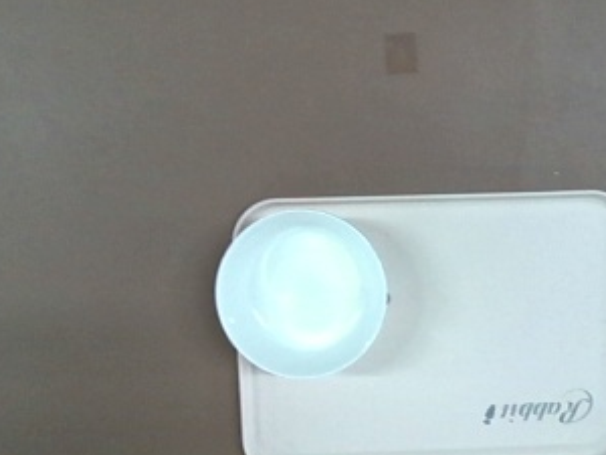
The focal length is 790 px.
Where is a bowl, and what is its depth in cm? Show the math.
Pixel: (299, 276)
Edges: (217, 294), (386, 294)
Apparent span = 386 - 217 = 169 px
Real span: about 12.0 cm
Depth = focal length * real span / apparent span = 790 * 12.0 / 169 = 56.1 cm
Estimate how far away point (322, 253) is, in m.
0.578
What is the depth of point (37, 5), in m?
0.570
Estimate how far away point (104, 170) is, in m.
0.586
